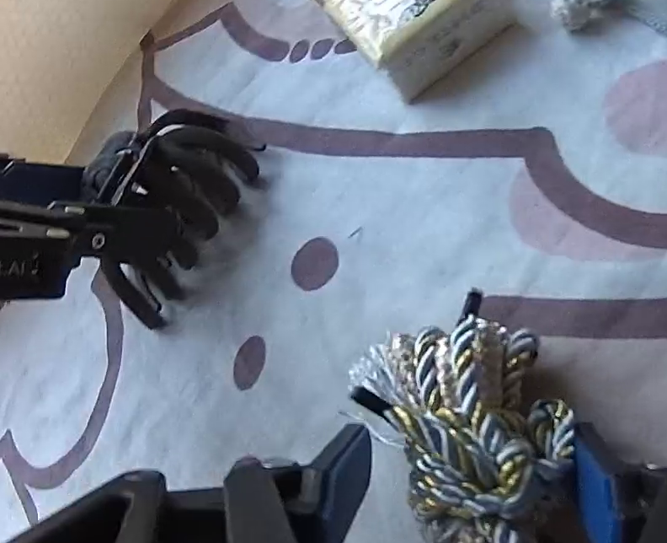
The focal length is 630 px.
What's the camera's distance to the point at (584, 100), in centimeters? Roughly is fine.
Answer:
Close to 19 centimeters.
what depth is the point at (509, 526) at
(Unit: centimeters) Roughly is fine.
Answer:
Maybe 11 centimeters.
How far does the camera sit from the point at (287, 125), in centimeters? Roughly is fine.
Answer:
The camera is 26 centimeters from the point at (287, 125).
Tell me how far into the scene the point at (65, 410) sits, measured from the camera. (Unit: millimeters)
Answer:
Depth: 293 millimeters.
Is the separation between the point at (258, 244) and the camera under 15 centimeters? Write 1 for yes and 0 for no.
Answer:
0
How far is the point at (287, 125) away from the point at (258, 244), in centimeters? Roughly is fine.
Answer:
My estimate is 5 centimeters.
